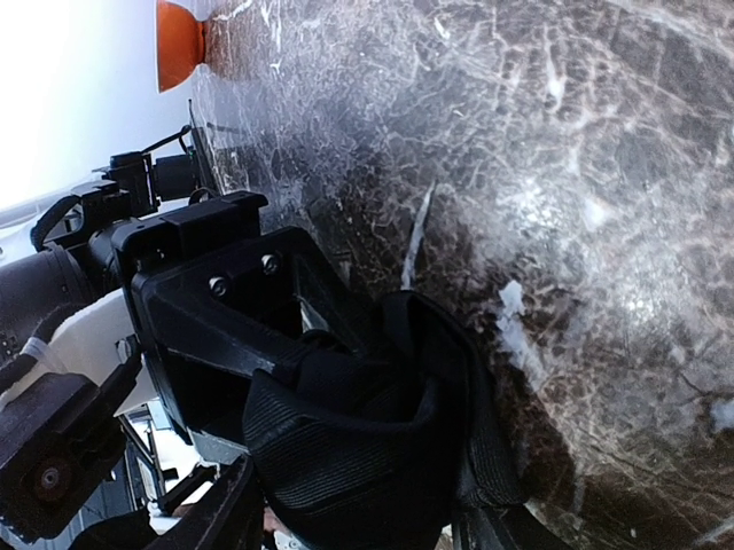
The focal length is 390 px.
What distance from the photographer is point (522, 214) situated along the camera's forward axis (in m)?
0.065

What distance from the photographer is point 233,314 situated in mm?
108

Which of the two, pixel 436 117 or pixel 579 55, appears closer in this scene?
pixel 579 55

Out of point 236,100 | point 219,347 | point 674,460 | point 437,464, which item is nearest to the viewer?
point 674,460

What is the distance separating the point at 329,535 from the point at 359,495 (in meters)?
0.017

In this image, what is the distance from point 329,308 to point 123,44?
2.186 feet

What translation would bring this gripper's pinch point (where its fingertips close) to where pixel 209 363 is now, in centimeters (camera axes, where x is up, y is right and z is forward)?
(2.7, -4.3, 1.2)

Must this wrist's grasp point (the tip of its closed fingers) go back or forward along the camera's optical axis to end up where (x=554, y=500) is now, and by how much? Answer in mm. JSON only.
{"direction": "back", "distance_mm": 26}

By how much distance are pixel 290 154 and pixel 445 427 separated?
0.135 m

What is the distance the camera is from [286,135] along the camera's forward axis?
17.1 cm

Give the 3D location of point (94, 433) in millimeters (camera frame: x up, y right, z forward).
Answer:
(-51, -84, 100)

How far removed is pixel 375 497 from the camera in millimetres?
73

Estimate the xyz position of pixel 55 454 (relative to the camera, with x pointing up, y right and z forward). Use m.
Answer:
(-0.053, -0.089, 0.084)

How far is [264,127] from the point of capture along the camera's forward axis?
200 mm

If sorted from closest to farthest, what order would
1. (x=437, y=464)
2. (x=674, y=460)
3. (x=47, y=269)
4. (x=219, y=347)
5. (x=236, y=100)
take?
(x=674, y=460) < (x=437, y=464) < (x=219, y=347) < (x=47, y=269) < (x=236, y=100)

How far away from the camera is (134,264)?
12.2 cm

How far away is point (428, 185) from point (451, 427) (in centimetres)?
5.4

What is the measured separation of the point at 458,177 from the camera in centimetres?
7.8

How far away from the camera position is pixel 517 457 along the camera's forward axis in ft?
0.251

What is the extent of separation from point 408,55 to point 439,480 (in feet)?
0.316

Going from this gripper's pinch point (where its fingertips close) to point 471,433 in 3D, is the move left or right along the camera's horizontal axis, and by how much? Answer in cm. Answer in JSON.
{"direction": "right", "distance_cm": 2.4}

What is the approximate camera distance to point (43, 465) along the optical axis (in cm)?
7.9

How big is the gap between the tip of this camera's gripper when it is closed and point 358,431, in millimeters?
31

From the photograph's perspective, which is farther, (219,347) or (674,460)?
(219,347)

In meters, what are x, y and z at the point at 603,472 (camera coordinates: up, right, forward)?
(-0.036, 0.045, 0.055)

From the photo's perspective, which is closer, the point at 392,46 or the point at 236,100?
the point at 392,46

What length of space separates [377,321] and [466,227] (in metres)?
0.047
